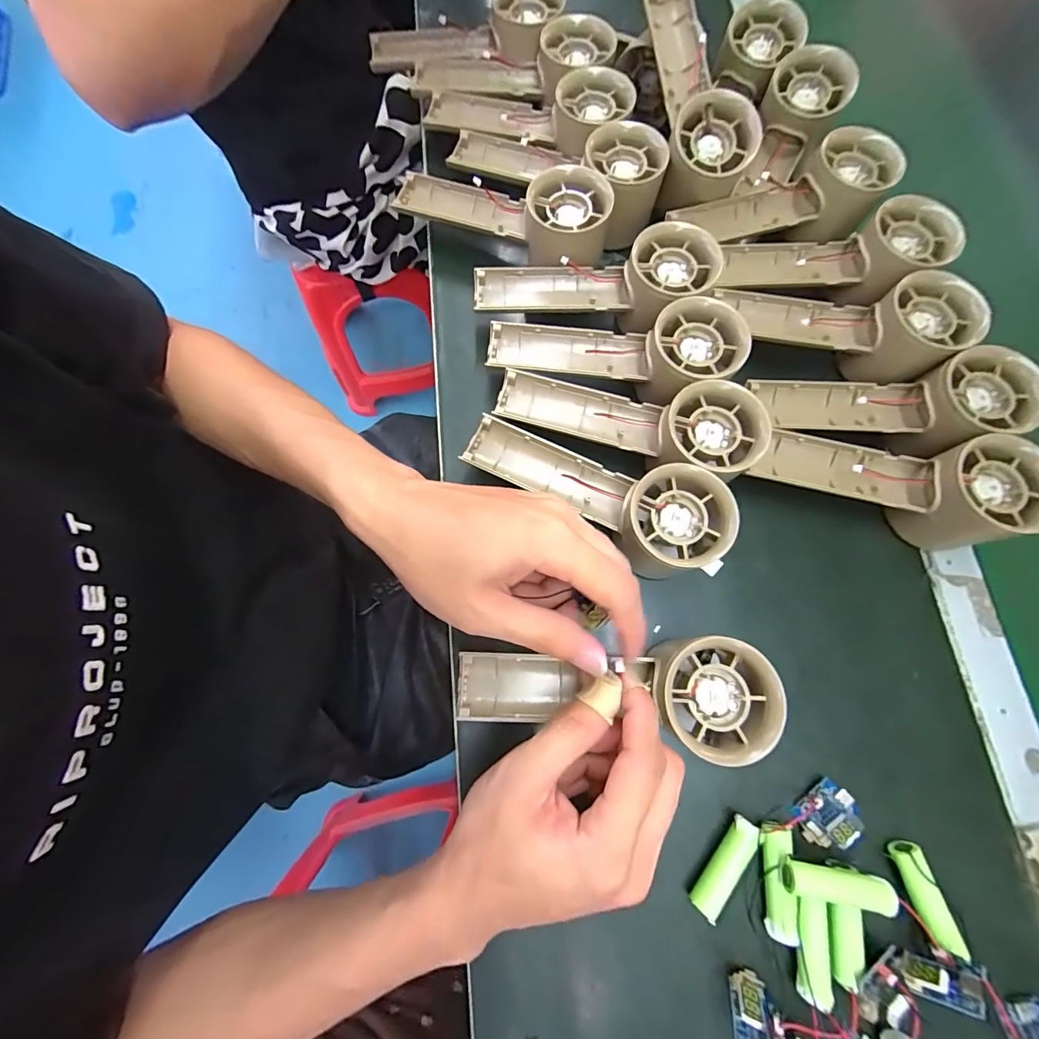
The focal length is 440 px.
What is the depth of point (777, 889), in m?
0.22
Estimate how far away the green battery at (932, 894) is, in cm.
22.6
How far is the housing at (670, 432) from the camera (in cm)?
25.8
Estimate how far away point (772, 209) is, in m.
0.29
